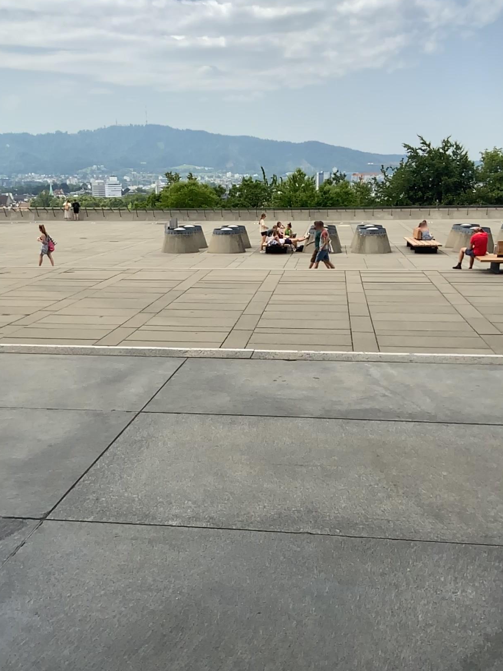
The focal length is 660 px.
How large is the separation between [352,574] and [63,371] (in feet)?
10.3

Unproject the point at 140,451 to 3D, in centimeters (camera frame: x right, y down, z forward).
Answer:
(-58, 61, 343)

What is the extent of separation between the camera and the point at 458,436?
3650 millimetres

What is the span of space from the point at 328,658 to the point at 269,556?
0.57m

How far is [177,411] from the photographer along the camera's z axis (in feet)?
13.3

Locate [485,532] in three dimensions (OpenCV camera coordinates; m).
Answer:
(0.93, 0.78, 2.62)

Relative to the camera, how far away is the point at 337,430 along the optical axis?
374 cm

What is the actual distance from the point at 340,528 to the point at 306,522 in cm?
14

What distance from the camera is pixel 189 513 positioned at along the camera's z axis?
9.10 ft

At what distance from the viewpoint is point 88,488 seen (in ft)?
9.81

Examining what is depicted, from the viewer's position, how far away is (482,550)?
2481 mm

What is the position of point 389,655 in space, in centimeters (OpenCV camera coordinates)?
(40, 93, 191)

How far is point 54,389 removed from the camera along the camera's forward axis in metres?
4.43

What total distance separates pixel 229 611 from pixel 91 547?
0.67 m

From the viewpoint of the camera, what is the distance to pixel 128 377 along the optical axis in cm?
480

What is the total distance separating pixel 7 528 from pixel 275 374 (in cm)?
259

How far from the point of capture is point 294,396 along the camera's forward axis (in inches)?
172
